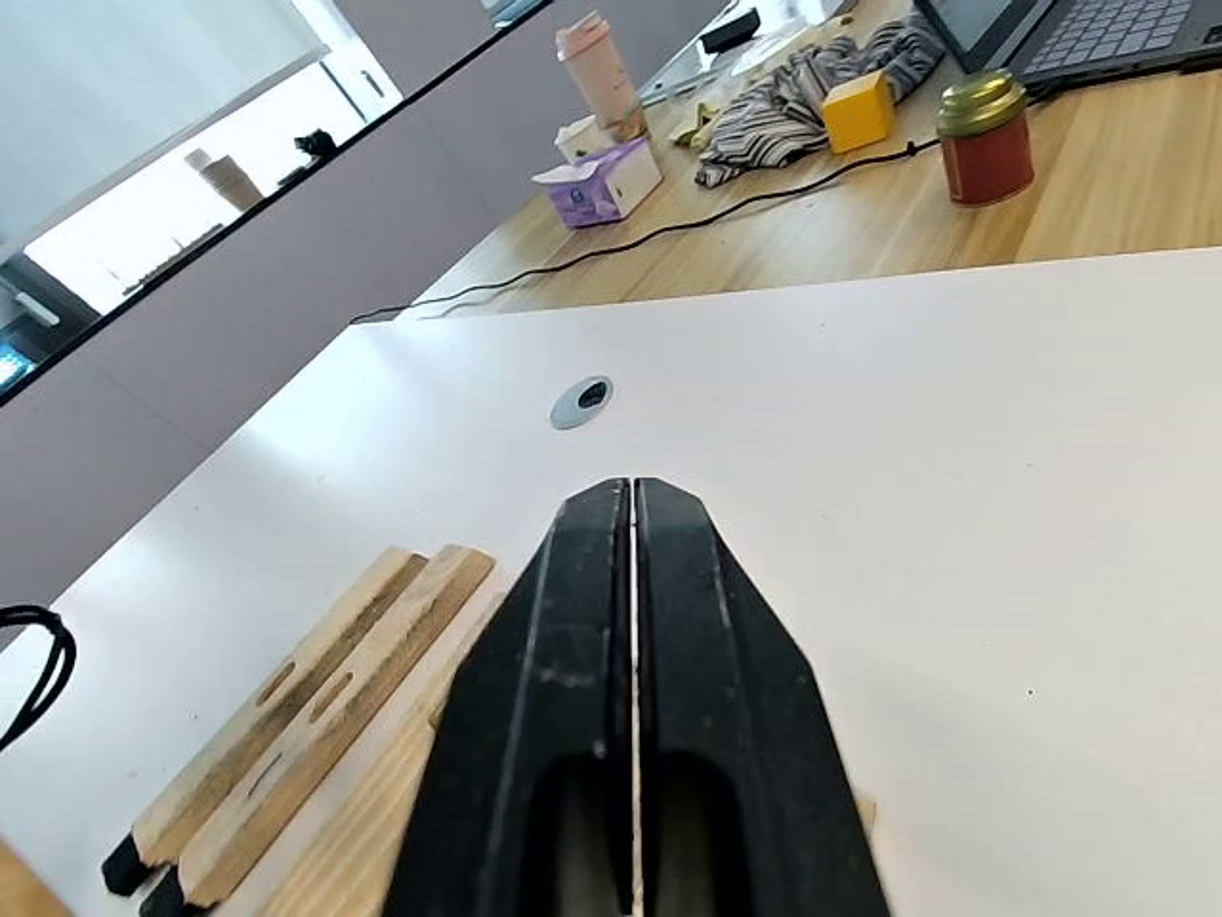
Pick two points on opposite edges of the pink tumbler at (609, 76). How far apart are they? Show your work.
True size ≈ 7.7 cm
Opposite edges: (581, 91), (625, 69)
Apparent size = √((625 − 581)² + (91 − 69)²) = 49 px
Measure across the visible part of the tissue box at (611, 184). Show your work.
True size ≈ 14.8 cm
Opposite edges: (554, 205), (657, 169)
Apparent size = √((657 − 554)² + (205 − 169)²) = 109 px
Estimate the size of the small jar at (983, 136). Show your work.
True size ≈ 8.2 cm
Opposite edges: (978, 74), (989, 203)
Apparent size = √((989 − 978)² + (203 − 74)²) = 129 px
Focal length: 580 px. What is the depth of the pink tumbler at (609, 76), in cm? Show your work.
Distance = focal length × true size / apparent size = 580 × 7.7 / 49 = 91.1 cm
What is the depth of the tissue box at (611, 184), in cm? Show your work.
Distance = focal length × true size / apparent size = 580 × 14.8 / 109 = 78.8 cm
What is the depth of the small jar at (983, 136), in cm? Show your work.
Distance = focal length × true size / apparent size = 580 × 8.2 / 129 = 36.9 cm
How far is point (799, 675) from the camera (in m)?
0.062
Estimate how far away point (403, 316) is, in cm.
96.4
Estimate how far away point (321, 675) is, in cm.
36.9
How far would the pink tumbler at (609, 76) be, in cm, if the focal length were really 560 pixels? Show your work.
Distance = focal length × true size / apparent size = 560 × 7.7 / 49 = 88.0 cm
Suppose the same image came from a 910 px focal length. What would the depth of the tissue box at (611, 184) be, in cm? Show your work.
Distance = focal length × true size / apparent size = 910 × 14.8 / 109 = 123.6 cm
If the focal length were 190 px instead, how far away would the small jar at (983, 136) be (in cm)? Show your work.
Distance = focal length × true size / apparent size = 190 × 8.2 / 129 = 12.1 cm
